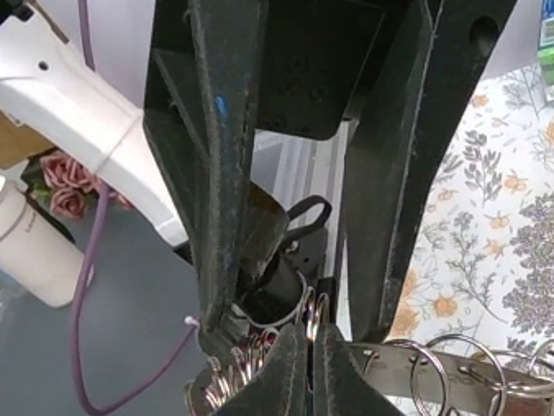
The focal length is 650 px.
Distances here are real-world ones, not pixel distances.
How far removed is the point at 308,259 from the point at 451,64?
1.586 ft

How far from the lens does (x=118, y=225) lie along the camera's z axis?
88.2cm

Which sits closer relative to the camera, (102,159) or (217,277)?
(217,277)

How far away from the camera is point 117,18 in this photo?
0.773 metres

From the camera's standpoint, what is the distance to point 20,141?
1039 millimetres

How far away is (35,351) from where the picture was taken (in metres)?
0.780

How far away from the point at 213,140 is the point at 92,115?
0.346 meters

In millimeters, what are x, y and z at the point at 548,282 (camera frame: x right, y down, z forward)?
(210, 58, 483)

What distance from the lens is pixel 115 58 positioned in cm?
80.7

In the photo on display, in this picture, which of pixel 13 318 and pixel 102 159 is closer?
pixel 102 159

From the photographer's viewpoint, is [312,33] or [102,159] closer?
[312,33]

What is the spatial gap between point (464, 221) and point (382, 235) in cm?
44.0

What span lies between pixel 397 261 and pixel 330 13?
0.065 meters

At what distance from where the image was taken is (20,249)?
75.2 cm

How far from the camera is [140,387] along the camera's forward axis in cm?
63.8

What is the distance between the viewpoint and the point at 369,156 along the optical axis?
0.585 ft

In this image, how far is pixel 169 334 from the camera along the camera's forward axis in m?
0.672

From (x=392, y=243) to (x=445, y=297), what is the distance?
15.50 inches

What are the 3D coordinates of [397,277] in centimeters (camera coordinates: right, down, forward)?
(2.9, 1.7, 15.2)

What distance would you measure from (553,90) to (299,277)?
296 mm

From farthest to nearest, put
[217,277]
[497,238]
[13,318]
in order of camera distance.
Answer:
[13,318] → [497,238] → [217,277]

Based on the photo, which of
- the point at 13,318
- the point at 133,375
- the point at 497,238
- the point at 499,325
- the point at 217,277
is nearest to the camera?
the point at 217,277

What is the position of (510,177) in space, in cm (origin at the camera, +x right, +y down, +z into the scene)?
(21.3, -2.8, 57.8)
